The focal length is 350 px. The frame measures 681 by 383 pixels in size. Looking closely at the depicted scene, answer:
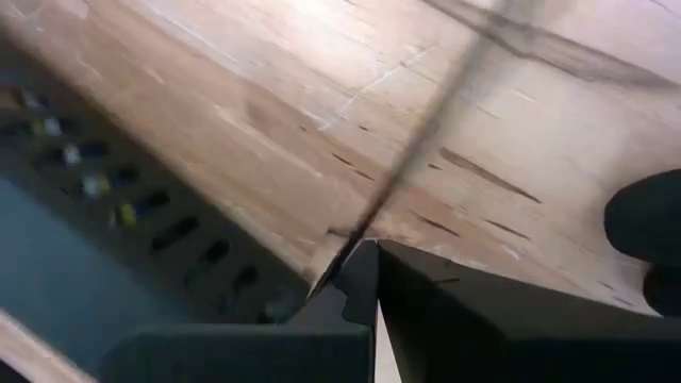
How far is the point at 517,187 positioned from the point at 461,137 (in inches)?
0.96

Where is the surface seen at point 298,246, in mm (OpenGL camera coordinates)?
(-18, -21, -139)

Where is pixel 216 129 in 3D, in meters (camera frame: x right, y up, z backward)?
(-0.049, 0.025, -0.134)

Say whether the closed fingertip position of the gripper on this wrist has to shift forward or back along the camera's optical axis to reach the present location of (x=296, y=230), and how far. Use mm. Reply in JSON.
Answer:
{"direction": "forward", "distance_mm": 28}

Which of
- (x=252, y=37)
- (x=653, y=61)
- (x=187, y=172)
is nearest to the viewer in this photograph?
(x=653, y=61)

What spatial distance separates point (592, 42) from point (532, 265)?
7.1 cm

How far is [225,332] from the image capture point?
0.035m

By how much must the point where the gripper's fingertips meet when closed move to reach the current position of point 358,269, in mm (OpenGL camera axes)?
(-7, 1, 28)

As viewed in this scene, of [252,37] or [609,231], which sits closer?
[609,231]

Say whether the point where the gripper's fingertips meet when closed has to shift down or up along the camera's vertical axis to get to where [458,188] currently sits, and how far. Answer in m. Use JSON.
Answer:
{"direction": "up", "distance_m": 0.020}

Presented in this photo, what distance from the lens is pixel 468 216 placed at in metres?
0.118

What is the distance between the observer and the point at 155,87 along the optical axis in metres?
0.137

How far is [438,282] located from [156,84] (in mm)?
130

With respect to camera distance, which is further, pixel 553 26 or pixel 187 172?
pixel 187 172

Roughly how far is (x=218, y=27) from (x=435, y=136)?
0.086m

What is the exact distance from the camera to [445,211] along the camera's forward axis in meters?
0.120

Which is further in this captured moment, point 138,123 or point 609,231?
point 138,123

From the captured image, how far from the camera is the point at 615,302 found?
113 mm

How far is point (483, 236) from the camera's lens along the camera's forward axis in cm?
11.9

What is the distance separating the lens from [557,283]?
0.117 meters

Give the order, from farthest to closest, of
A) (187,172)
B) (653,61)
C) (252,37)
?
(187,172) > (252,37) > (653,61)

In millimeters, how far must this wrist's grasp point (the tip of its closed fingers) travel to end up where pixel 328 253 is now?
32

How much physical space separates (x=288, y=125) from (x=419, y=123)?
0.047 m

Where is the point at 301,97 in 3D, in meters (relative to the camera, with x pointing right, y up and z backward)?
(-0.014, 0.034, -0.122)

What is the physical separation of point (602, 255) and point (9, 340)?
0.322 meters

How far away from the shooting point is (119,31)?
13.4 cm

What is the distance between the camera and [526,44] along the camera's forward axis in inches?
3.92
